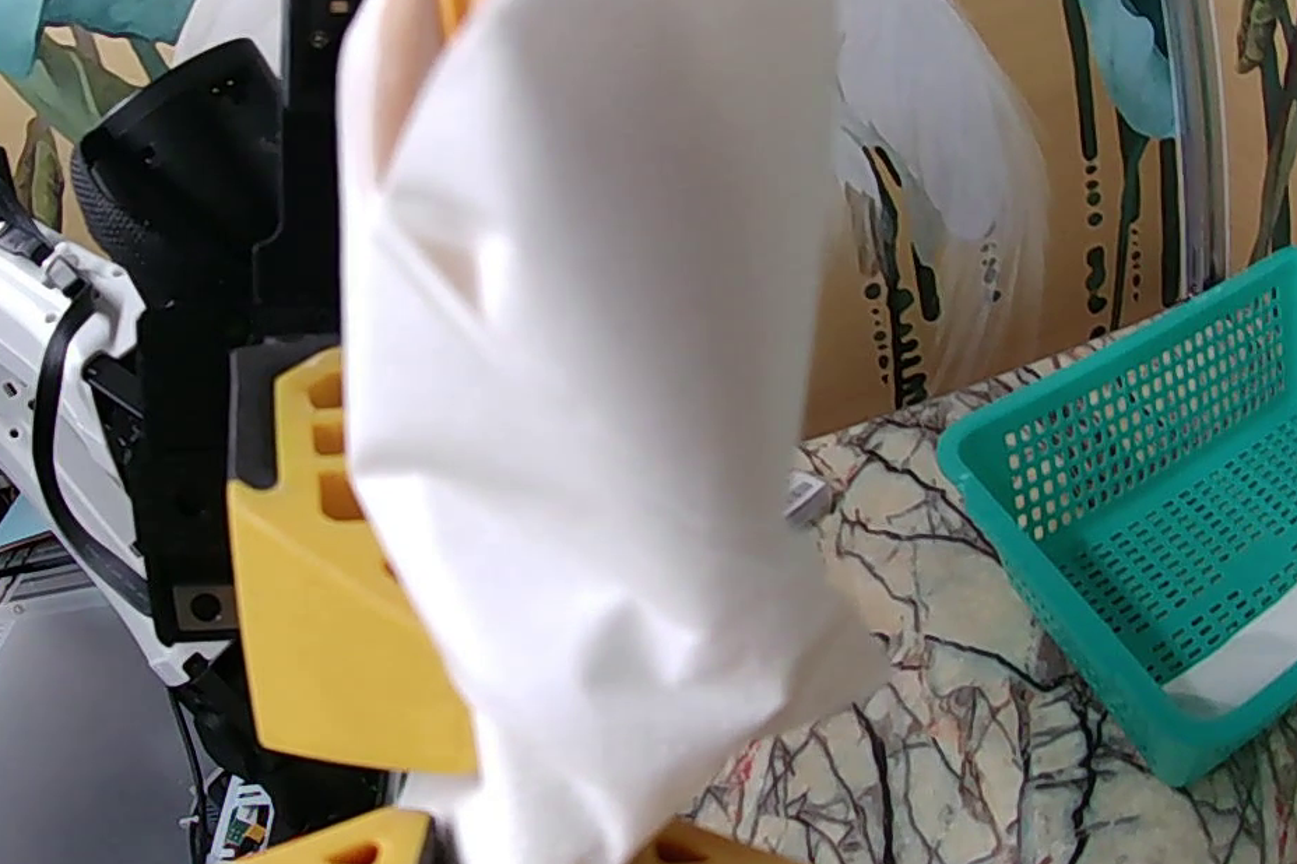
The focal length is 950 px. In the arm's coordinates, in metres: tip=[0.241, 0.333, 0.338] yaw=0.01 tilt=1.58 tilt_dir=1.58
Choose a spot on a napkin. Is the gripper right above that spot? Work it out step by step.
Napkin: at (589, 190)
Where the gripper would land: (544, 773)
Error right in the image: about 0.021 m
Error up in the image: about -0.004 m
Image right, in the arm's axes = (cos(yaw), sin(yaw)) = (cos(0.01), sin(0.01)) = (1.000, 0.010)
Image up, in the arm's axes = (-sin(yaw), cos(yaw)) = (-0.010, 1.000)
Move = error right * image right + error up * image up = 0.021 * (1.000, 0.010) + (-0.004) * (-0.010, 1.000) = (0.021, -0.004) m
Goal = tip + move = (0.241, 0.333) + (0.021, -0.004) = (0.262, 0.329) m
Length of the move = sqrt(0.021^2 + (-0.004)^2) = 0.021 m
Lined up (within 0.02 m)? 0.021 >= 0.02, so no
